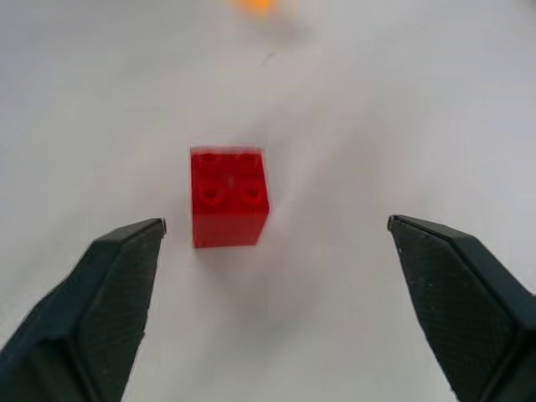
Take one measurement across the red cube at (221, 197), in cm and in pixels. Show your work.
Real size ≈ 3.2 cm
Edge pixels: (191, 198), (267, 196)
Size in pixels = sqrt((267 - 191)^2 + (198 - 196)^2) = 76 px
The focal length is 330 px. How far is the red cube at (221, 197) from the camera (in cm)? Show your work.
Distance = focal length * real size / size in pixels = 330 * 3.2 / 76 = 13.9 cm
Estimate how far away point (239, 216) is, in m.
0.14
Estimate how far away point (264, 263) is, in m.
0.17
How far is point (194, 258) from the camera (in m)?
0.16
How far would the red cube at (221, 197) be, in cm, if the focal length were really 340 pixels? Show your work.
Distance = focal length * real size / size in pixels = 340 * 3.2 / 76 = 14.3 cm
